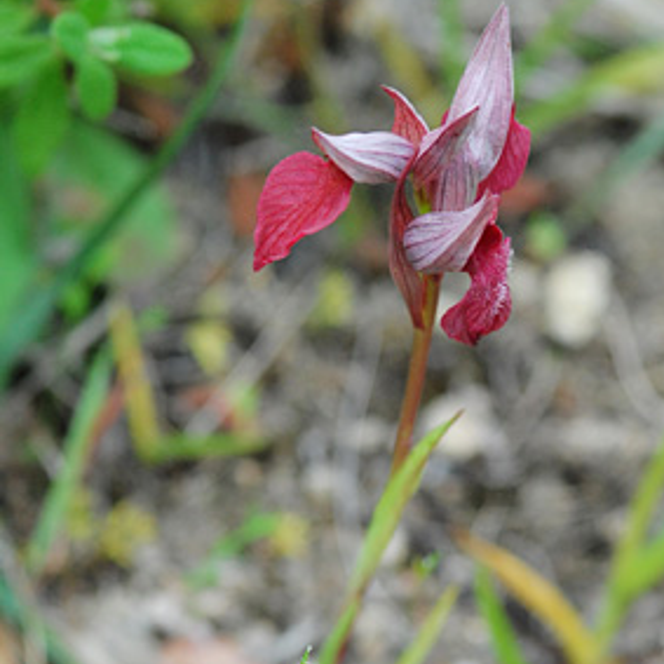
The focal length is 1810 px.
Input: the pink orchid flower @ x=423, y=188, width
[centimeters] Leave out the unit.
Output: 4.4
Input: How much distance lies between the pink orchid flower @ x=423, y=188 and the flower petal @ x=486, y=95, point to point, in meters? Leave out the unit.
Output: 0.019
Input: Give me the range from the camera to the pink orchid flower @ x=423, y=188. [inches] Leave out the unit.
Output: 12.2
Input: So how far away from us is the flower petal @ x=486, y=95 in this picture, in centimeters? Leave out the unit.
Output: 30.1
